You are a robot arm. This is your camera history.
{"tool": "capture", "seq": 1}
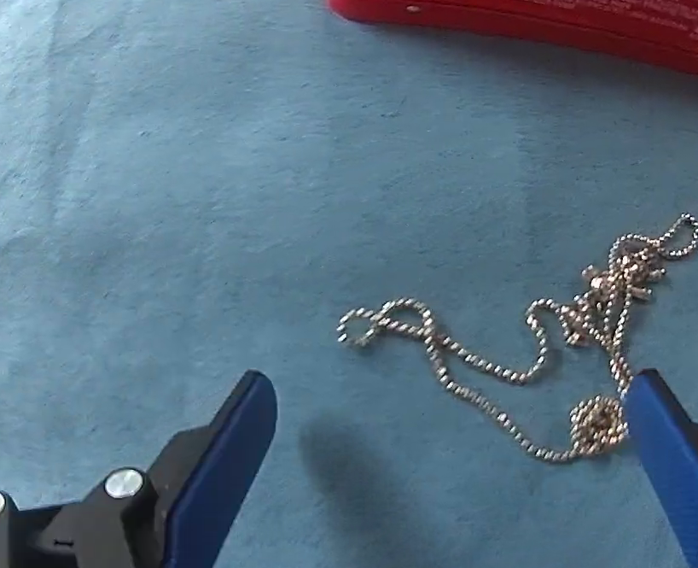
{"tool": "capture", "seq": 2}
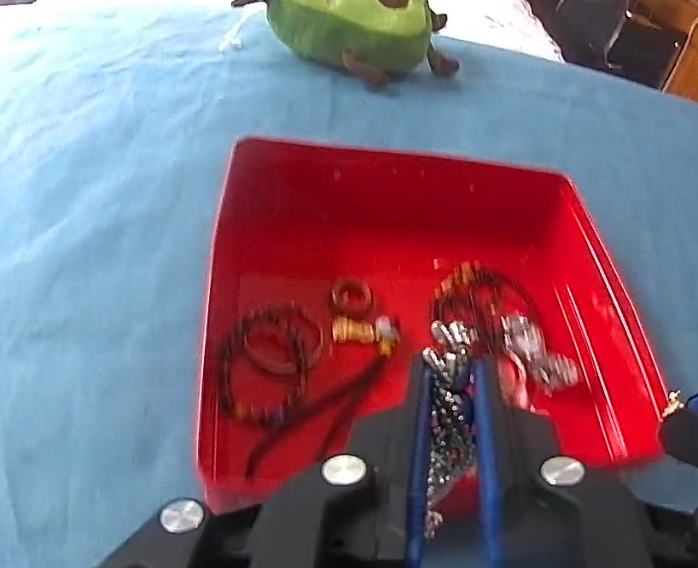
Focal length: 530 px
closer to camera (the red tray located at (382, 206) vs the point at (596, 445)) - the point at (596, 445)
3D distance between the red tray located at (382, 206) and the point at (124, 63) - 34 cm
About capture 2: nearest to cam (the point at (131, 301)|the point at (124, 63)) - the point at (131, 301)
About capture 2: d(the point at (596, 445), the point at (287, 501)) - 29 cm
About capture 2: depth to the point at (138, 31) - 54 cm
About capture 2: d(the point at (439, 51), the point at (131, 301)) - 44 cm
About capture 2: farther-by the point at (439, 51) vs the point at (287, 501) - 48 cm
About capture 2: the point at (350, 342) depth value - 33 cm
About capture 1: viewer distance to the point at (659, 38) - 16 cm
